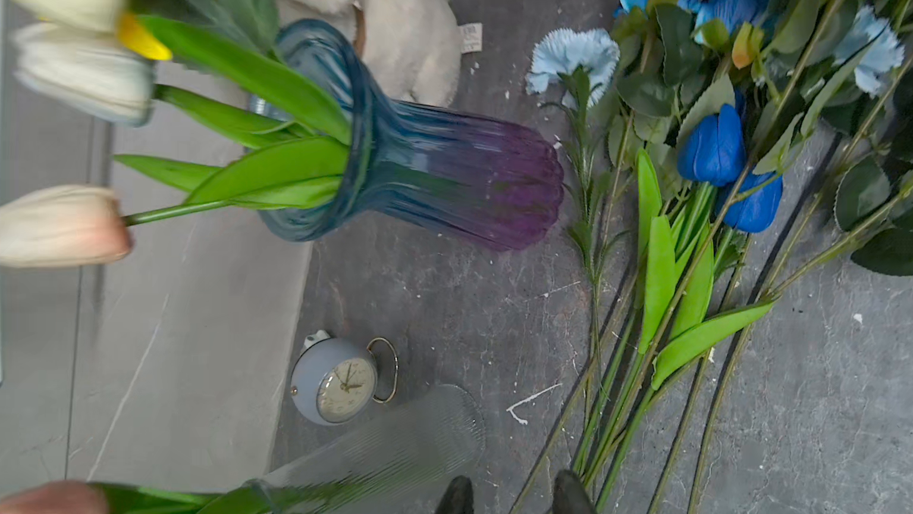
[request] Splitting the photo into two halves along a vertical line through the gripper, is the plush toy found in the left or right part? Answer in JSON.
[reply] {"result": "left"}
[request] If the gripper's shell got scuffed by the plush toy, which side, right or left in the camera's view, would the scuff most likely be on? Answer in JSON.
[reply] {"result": "left"}
